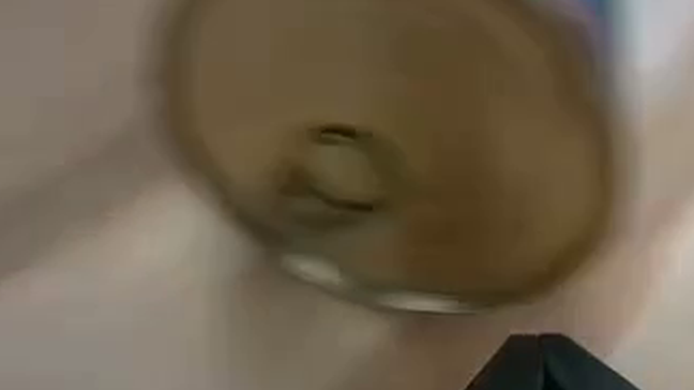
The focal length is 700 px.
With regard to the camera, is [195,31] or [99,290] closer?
[195,31]

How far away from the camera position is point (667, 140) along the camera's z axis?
0.223 m

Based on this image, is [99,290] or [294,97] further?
[99,290]

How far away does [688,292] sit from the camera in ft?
0.620

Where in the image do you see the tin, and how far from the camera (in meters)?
(390, 112), 0.114 meters

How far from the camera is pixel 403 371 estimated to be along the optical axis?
0.153m

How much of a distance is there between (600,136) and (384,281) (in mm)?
54

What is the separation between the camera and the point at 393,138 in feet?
0.384

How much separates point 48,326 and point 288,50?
71 mm

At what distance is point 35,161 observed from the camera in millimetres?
156

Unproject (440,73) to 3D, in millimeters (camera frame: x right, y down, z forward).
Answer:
(15, -19, 108)

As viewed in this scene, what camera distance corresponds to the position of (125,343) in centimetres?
14.1

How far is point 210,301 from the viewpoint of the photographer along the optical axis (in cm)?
15.0

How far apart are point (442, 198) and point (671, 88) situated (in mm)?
159

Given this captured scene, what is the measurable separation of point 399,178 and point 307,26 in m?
0.030

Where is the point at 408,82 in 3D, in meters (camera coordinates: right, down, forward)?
(0.010, -0.017, 0.110)

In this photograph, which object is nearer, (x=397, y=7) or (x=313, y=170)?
(x=397, y=7)

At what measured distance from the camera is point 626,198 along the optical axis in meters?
0.202
